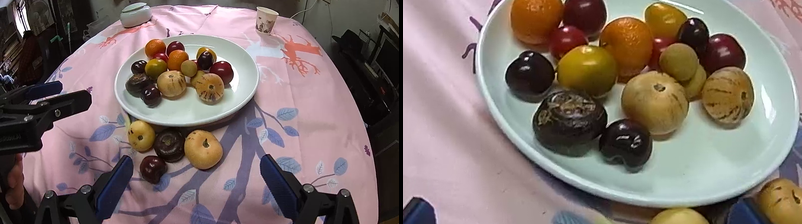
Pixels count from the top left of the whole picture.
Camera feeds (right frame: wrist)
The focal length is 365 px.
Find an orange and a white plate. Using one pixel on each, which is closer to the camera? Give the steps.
Orange: at (537, 14), depth ≈ 27.3 cm
White plate: at (752, 162), depth ≈ 23.6 cm
Depths: 23.6 < 27.3
Closer: white plate
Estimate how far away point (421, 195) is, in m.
0.210
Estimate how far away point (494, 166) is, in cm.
22.9
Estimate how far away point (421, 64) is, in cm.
28.2
